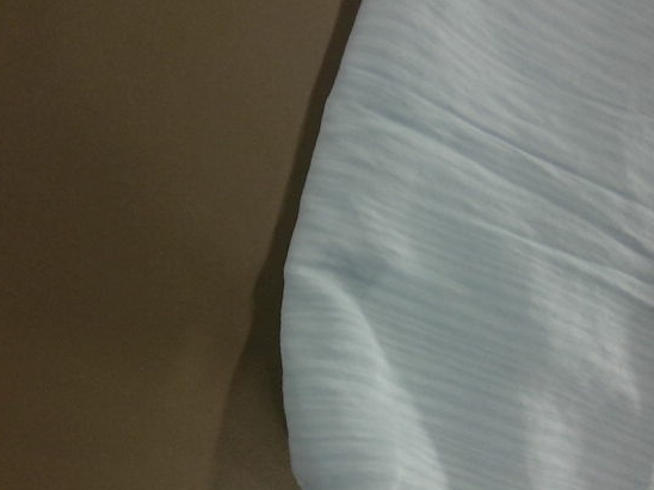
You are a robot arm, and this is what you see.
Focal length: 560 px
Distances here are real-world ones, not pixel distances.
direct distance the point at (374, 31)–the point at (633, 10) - 9.9 cm
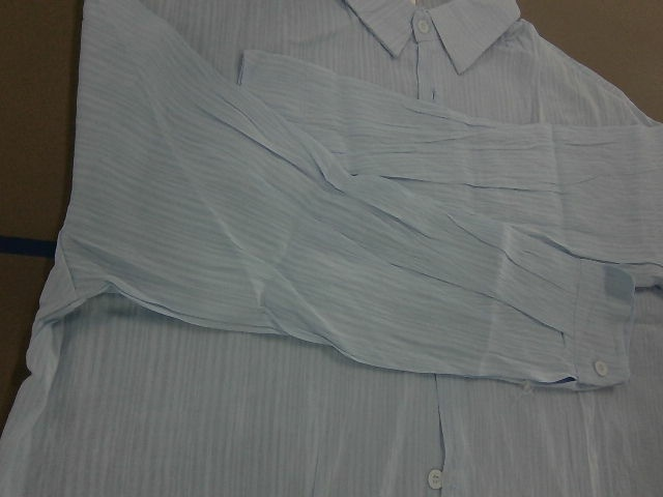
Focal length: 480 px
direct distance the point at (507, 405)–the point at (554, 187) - 20.0 cm
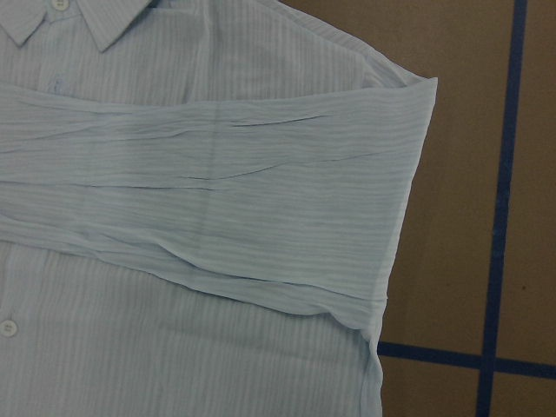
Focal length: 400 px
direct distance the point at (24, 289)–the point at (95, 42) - 19.8 cm
